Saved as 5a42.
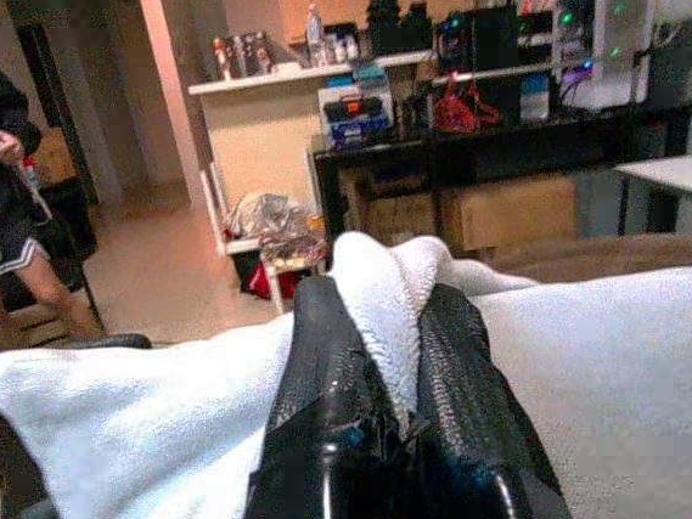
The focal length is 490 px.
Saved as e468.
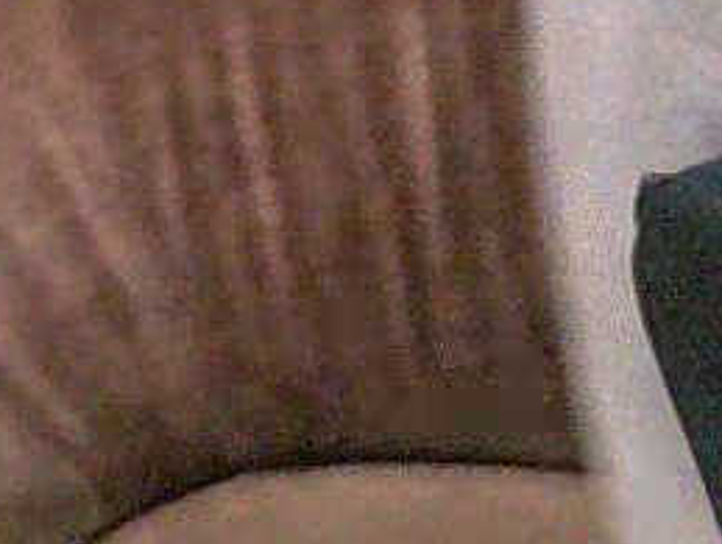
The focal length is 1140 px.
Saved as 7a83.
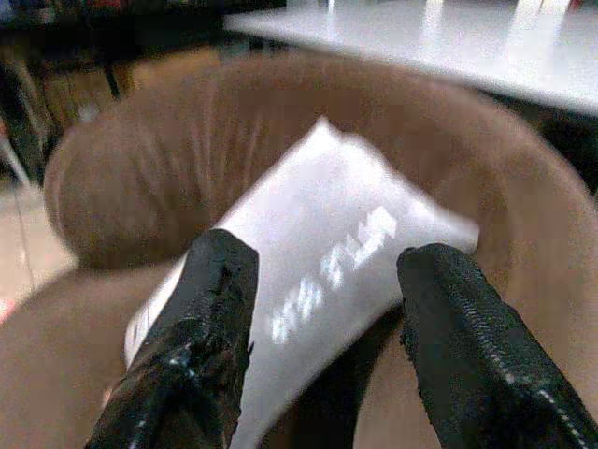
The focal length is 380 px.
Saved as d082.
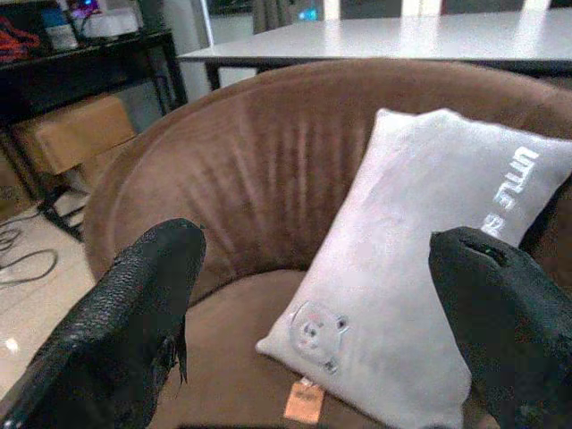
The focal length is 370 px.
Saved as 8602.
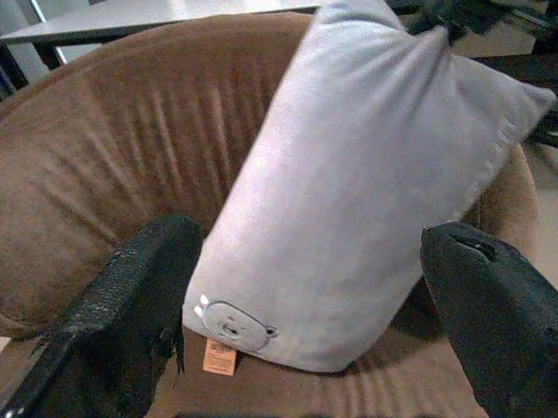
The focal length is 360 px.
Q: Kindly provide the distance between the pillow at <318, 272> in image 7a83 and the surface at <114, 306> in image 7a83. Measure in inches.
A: 17.0
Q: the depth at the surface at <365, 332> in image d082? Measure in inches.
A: 16.6
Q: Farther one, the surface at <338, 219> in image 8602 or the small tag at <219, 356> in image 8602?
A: small tag at <219, 356> in image 8602
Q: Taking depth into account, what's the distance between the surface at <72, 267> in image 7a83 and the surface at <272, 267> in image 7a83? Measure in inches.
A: 21.5
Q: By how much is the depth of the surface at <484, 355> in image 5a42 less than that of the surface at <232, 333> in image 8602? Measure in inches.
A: 15.0
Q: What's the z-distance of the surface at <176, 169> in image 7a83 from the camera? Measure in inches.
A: 25.9
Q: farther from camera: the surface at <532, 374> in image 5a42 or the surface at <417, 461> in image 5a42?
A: surface at <532, 374> in image 5a42
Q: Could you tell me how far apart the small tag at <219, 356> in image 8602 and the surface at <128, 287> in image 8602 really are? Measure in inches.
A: 18.0
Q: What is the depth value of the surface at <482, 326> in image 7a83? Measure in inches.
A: 2.6
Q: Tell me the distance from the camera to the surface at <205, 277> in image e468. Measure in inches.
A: 26.3
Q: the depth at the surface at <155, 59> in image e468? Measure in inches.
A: 25.4
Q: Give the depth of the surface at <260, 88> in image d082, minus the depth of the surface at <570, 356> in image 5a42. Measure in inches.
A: 22.3
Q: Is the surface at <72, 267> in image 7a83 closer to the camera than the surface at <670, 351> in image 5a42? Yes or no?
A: No
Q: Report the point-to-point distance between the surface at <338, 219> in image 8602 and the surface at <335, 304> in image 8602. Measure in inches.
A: 4.1
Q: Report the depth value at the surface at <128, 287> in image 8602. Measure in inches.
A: 2.5
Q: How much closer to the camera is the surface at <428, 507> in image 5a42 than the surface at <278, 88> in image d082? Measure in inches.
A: 23.4
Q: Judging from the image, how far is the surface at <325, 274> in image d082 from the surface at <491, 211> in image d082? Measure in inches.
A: 8.2
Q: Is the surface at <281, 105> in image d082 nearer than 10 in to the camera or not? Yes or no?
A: No
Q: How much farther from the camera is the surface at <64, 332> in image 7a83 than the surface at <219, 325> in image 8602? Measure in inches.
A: 5.3
